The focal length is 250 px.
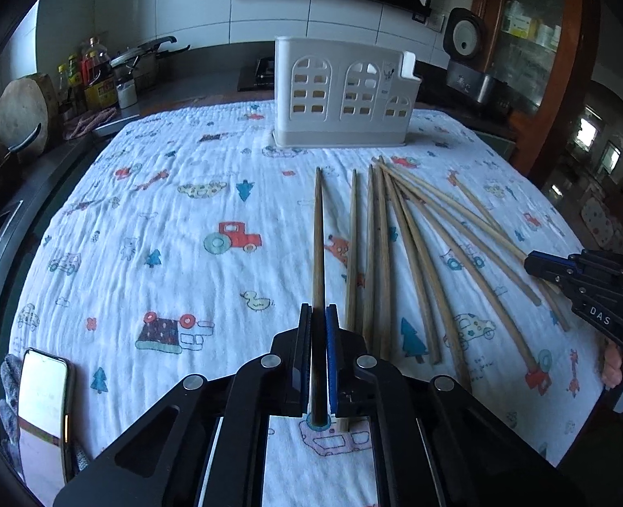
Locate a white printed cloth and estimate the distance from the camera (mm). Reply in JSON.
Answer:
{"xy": [153, 213], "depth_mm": 204}

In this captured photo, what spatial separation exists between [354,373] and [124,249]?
0.680 feet

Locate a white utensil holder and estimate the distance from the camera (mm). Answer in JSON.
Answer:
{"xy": [343, 93], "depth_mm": 251}

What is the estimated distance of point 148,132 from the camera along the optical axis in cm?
33.5

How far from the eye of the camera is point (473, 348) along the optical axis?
140 millimetres

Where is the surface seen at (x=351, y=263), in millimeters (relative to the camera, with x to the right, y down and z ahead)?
(28, 7, 177)

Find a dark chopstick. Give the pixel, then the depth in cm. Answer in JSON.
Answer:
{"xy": [319, 230], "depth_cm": 19.5}

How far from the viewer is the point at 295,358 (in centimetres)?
7.6

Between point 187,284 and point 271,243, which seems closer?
point 187,284

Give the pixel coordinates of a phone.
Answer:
(42, 408)

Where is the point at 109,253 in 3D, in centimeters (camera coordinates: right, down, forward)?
(-17.9, 0.1, 16.9)

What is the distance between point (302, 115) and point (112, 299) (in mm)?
273

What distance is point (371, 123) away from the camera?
290 mm

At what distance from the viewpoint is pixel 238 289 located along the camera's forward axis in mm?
162

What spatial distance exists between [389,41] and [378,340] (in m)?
1.28

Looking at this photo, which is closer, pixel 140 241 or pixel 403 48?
pixel 140 241

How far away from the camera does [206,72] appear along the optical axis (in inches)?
30.03

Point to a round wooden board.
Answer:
[25,114]

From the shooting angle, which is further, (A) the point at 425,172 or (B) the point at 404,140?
(B) the point at 404,140

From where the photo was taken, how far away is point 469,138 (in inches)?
17.00

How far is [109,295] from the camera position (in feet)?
0.48

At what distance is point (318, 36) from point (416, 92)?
0.88 m
